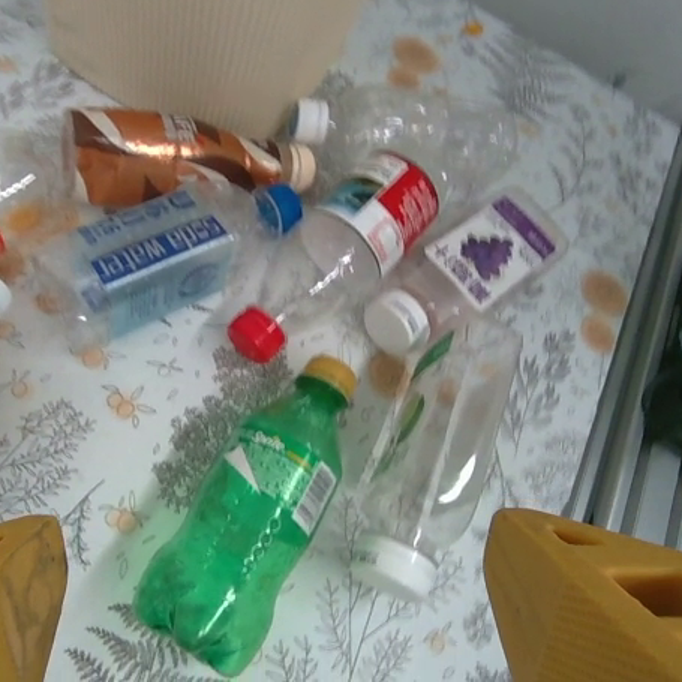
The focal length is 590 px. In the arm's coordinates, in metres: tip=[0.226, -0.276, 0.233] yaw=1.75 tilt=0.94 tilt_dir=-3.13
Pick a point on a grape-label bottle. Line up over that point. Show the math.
Grape-label bottle: pixel (483, 255)
Spot straight below the gripper: (187, 594)
Gap right in the picture ~ 0.184 m
Gap up in the picture ~ 0.202 m
Picture right, in the arm's axes = (cos(yaw), sin(yaw)) = (cos(1.75), sin(1.75)) = (-0.178, 0.984)
Picture up, in the arm's axes = (-sin(yaw), cos(yaw)) = (-0.984, -0.178)
Move = gap right * picture right + gap up * picture up = 0.184 * (-0.178, 0.984) + 0.202 * (-0.984, -0.178) = (-0.232, 0.145) m
New position = tip + move = (0.226, -0.276) + (-0.232, 0.145) = (-0.006, -0.131) m
Length of the move = sqrt((-0.232)**2 + 0.145**2) = 0.274 m
Already lined up (within 0.02 m)? 0.274 >= 0.02, so no
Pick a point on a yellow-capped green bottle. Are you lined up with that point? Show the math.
Yellow-capped green bottle: pixel (240, 547)
Spot straight below the gripper: (187, 594)
Gap right in the picture ~ 0.023 m
Gap up in the picture ~ 0.019 m
Picture right, in the arm's axes = (cos(yaw), sin(yaw)) = (cos(1.75), sin(1.75)) = (-0.178, 0.984)
Picture up, in the arm's axes = (-sin(yaw), cos(yaw)) = (-0.984, -0.178)
Move = gap right * picture right + gap up * picture up = 0.023 * (-0.178, 0.984) + 0.019 * (-0.984, -0.178) = (-0.023, 0.019) m
New position = tip + move = (0.226, -0.276) + (-0.023, 0.019) = (0.203, -0.257) m
Length of the move = sqrt((-0.023)**2 + 0.019**2) = 0.030 m
Lined up (within 0.02 m)? 0.030 >= 0.02, so no
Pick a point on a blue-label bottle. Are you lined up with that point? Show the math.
Blue-label bottle: pixel (159, 270)
Spot straight below the gripper: (187, 594)
Gap right in the picture ~ -0.023 m
Gap up in the picture ~ 0.156 m
Picture right, in the arm's axes = (cos(yaw), sin(yaw)) = (cos(1.75), sin(1.75)) = (-0.178, 0.984)
Picture up, in the arm's axes = (-sin(yaw), cos(yaw)) = (-0.984, -0.178)
Move = gap right * picture right + gap up * picture up = -0.023 * (-0.178, 0.984) + 0.156 * (-0.984, -0.178) = (-0.149, -0.050) m
New position = tip + move = (0.226, -0.276) + (-0.149, -0.050) = (0.077, -0.326) m
Length of the move = sqrt((-0.149)**2 + (-0.050)**2) = 0.157 m
Lined up (within 0.02 m)? 0.157 >= 0.02, so no
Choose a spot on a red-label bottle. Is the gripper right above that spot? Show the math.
Red-label bottle: pixel (382, 212)
Spot straight below the gripper: (187, 594)
Gap right in the picture ~ 0.103 m
Gap up in the picture ~ 0.206 m
Picture right, in the arm's axes = (cos(yaw), sin(yaw)) = (cos(1.75), sin(1.75)) = (-0.178, 0.984)
Picture up, in the arm's axes = (-sin(yaw), cos(yaw)) = (-0.984, -0.178)
Move = gap right * picture right + gap up * picture up = 0.103 * (-0.178, 0.984) + 0.206 * (-0.984, -0.178) = (-0.221, 0.065) m
New position = tip + move = (0.226, -0.276) + (-0.221, 0.065) = (0.005, -0.211) m
Length of the move = sqrt((-0.221)**2 + 0.065**2) = 0.230 m
Lined up (within 0.02 m)? 0.230 >= 0.02, so no
